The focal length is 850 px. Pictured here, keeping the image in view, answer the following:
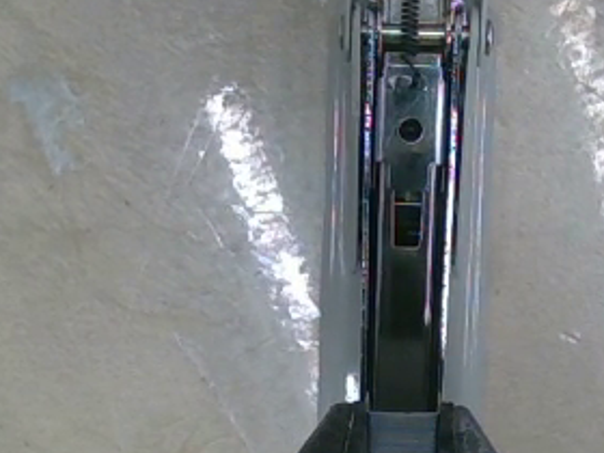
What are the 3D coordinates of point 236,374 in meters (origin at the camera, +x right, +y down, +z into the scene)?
(-0.014, 0.033, 0.189)

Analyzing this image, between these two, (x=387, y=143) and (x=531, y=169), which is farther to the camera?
(x=531, y=169)

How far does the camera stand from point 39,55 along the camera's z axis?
17.9 cm

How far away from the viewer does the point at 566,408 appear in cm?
18.1

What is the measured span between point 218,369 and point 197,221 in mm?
34

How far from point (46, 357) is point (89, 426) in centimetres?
1.8

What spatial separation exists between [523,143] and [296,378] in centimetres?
7.0

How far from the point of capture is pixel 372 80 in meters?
0.143

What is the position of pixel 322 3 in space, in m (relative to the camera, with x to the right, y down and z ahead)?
(0.004, -0.042, 0.169)

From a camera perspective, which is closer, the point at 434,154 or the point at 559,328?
the point at 434,154

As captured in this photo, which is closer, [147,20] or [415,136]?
[415,136]

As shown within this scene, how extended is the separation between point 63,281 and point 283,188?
0.171 ft

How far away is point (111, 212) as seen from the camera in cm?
18.4

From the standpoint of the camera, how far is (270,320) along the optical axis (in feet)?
0.608

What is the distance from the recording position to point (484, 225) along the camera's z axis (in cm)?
17.4

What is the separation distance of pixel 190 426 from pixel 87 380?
0.98 inches

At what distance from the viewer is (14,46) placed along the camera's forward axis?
0.179 metres

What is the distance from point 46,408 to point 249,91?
0.281 feet

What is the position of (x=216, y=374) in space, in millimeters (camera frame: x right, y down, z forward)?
(-19, 33, 190)

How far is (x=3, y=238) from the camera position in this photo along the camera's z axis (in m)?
0.189

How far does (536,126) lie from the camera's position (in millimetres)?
168
